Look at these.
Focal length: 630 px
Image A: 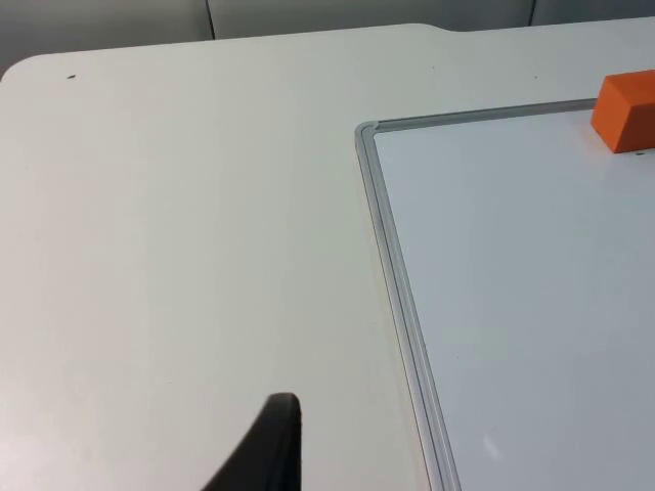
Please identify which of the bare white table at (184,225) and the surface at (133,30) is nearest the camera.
The bare white table at (184,225)
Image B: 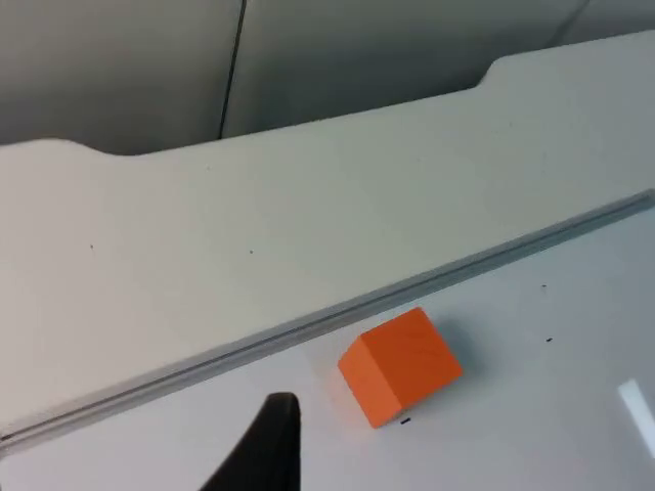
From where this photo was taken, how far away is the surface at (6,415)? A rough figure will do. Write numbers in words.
Thirty-six centimetres
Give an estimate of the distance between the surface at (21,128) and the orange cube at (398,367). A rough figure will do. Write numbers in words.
Thirty-five centimetres
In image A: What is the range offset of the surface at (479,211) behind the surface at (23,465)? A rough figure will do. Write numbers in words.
Fourteen centimetres
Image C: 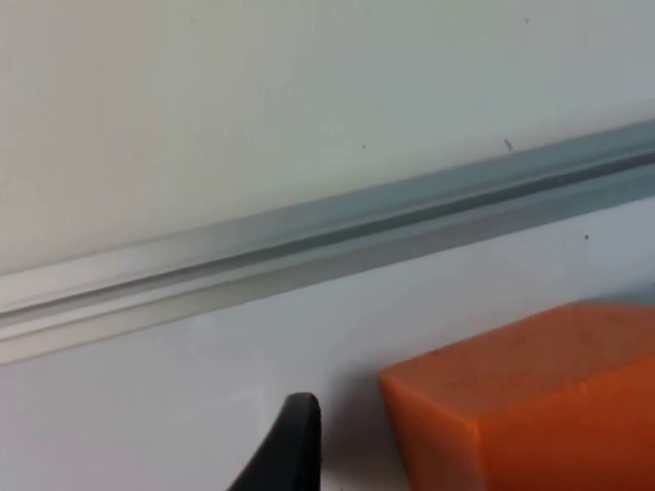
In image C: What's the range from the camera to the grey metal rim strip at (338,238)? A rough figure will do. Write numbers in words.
Fifteen centimetres
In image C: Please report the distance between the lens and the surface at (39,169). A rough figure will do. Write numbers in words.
Fourteen centimetres
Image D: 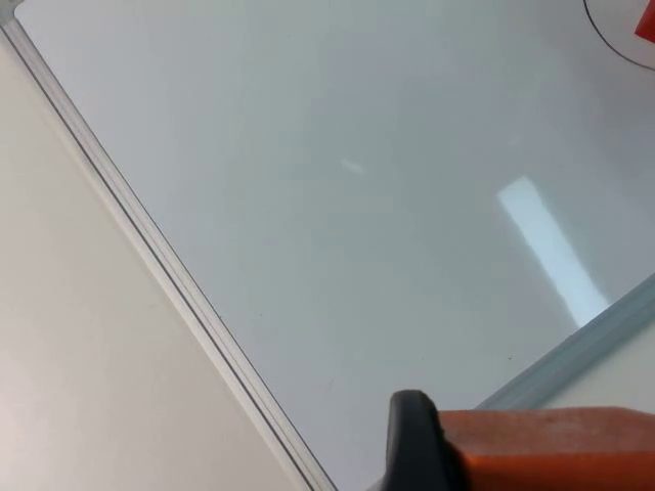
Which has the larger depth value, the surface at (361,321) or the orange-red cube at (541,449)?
The surface at (361,321)
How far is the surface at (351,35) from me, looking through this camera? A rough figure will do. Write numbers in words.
Thirty-nine centimetres
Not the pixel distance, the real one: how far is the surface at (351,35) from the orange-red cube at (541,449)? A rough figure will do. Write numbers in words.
Thirty-four centimetres
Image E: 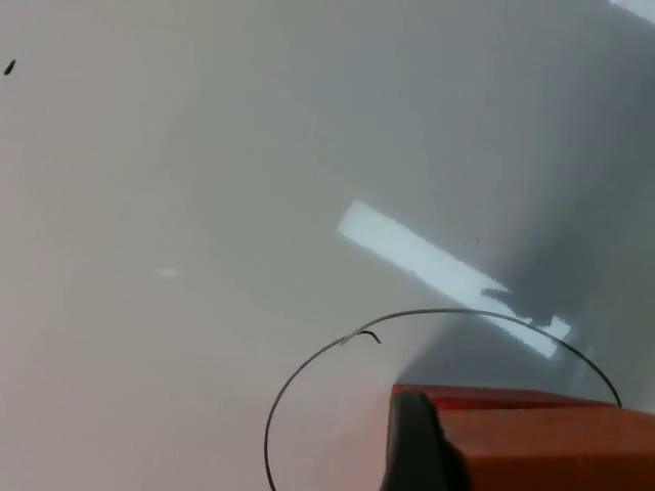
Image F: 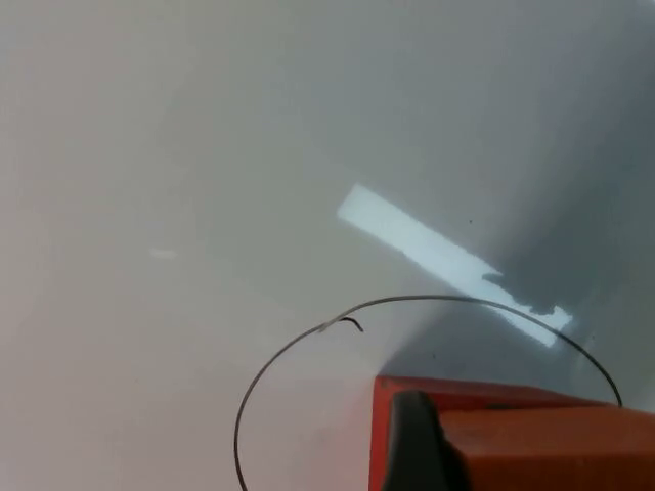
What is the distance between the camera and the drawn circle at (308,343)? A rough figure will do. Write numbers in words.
Twenty centimetres
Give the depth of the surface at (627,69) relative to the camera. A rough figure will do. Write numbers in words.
Twenty-two centimetres
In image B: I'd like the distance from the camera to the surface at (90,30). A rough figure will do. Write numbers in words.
Forty-four centimetres
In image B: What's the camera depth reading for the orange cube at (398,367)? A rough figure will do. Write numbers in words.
Thirty-eight centimetres
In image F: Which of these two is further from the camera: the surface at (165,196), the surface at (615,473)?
The surface at (165,196)
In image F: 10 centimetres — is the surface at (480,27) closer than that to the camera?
No
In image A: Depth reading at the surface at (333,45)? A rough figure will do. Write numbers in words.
Seventy-three centimetres
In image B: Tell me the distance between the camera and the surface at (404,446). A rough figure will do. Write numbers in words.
Forty-one centimetres
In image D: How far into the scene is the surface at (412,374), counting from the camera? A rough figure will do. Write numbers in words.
Thirty-five centimetres
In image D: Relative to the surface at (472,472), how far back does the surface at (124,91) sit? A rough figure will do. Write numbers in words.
Twenty-nine centimetres
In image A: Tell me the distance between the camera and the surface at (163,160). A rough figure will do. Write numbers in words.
Sixty centimetres
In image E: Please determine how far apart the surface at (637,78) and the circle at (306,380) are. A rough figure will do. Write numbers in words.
Seventeen centimetres
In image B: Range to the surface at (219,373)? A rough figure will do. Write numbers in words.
Forty centimetres
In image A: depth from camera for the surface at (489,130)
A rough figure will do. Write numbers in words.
Sixty centimetres
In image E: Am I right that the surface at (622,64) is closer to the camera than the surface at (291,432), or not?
No
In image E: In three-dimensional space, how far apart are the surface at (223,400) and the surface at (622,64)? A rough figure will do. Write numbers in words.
Nineteen centimetres
